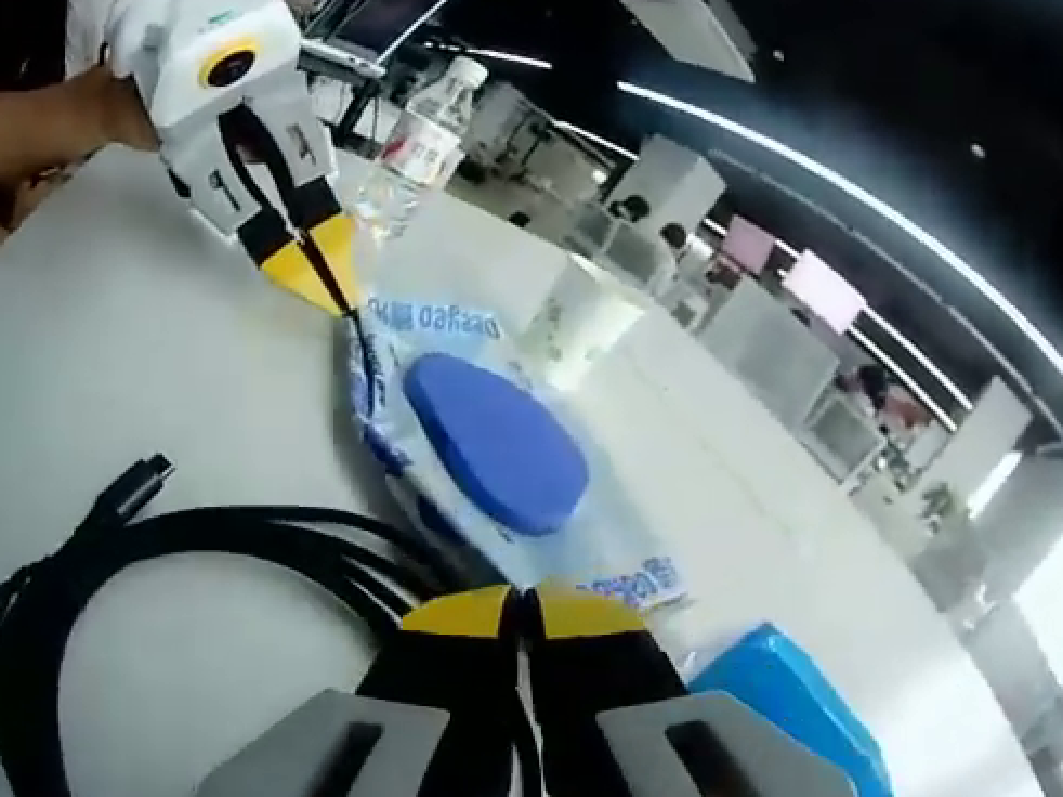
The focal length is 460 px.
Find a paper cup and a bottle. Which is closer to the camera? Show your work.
Paper cup: at (585, 315), depth ≈ 30.6 cm
Bottle: at (421, 152), depth ≈ 33.8 cm
Compare the depths: 30.6 < 33.8
Answer: paper cup
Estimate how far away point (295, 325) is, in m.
0.212
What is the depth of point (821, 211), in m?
4.178
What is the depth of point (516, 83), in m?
4.569
